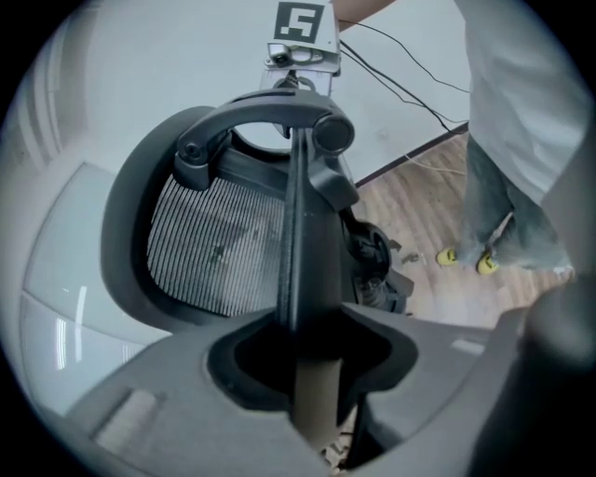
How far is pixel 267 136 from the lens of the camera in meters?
0.862
